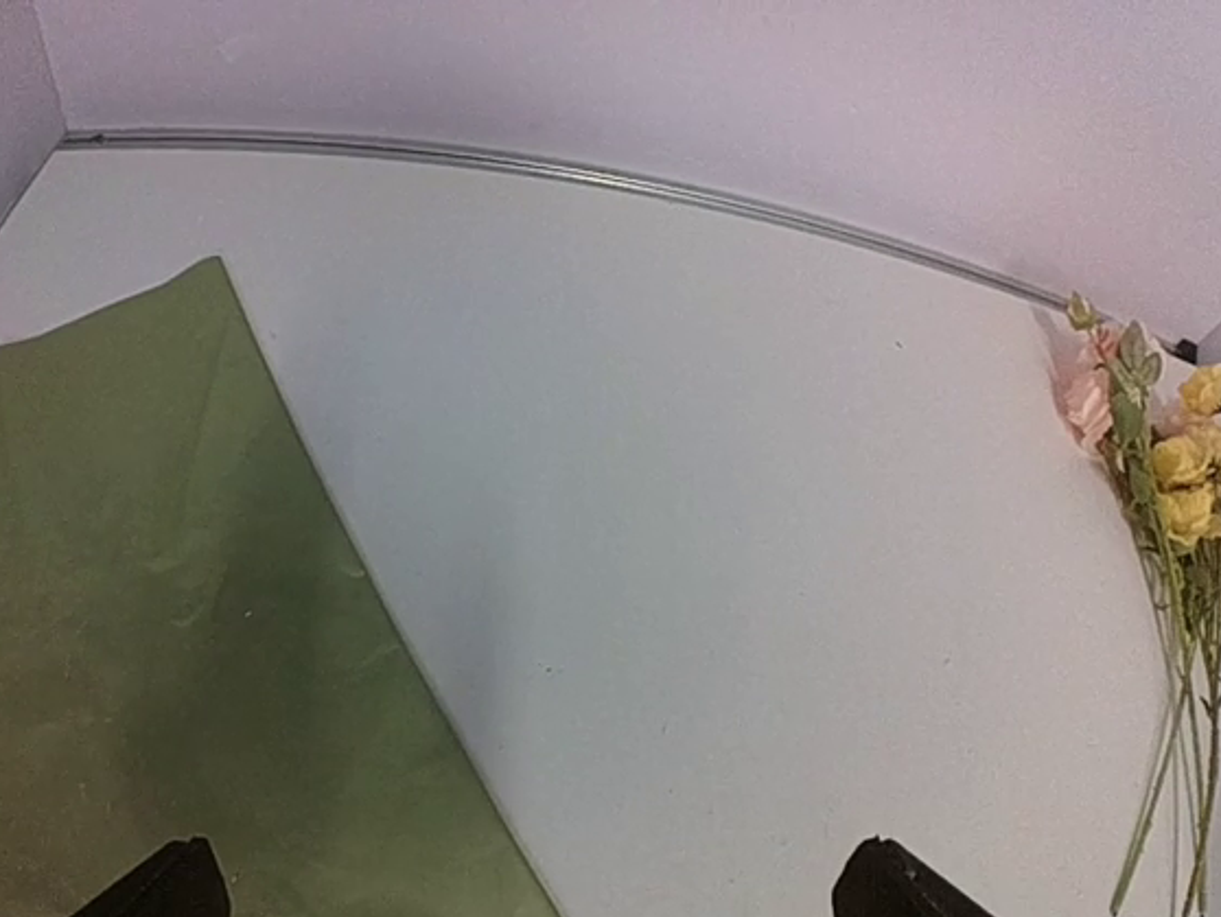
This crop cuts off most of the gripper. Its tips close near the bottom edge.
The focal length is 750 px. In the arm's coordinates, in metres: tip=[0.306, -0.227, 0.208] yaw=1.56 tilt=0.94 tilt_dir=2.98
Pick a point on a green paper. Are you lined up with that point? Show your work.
Green paper: pixel (132, 646)
Going straight down, the gripper lands at: (434, 876)
Offset right in the picture ≈ -0.142 m
Offset up in the picture ≈ 0.087 m
Picture right, in the arm's axes = (cos(yaw), sin(yaw)) = (cos(1.56), sin(1.56)) = (0.011, 1.000)
Picture up, in the arm's axes = (-sin(yaw), cos(yaw)) = (-1.000, 0.011)
Move = offset right * picture right + offset up * picture up = -0.142 * (0.011, 1.000) + 0.087 * (-1.000, 0.011) = (-0.089, -0.141) m
Goal = tip + move = (0.306, -0.227) + (-0.089, -0.141) = (0.217, -0.368) m
Distance to move = sqrt((-0.089)^2 + (-0.141)^2) = 0.167 m
Lined up (within 0.02 m)? 0.167 >= 0.02, so no
